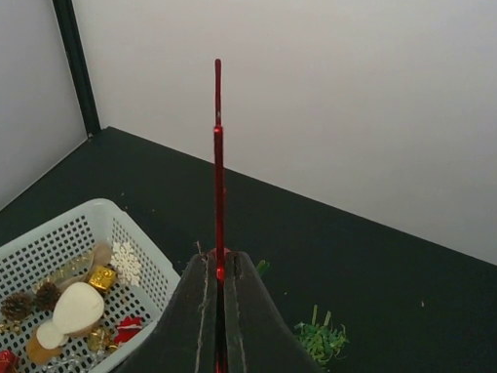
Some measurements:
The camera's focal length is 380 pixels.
Can I get the width of the brown pine cone at (16, 309)?
[1] 7.0 cm [2] 4.6 cm [3] 10.6 cm
2
i need the depth for the brown pine cone at (16, 309)
[1] 60.3 cm [2] 34.8 cm
1
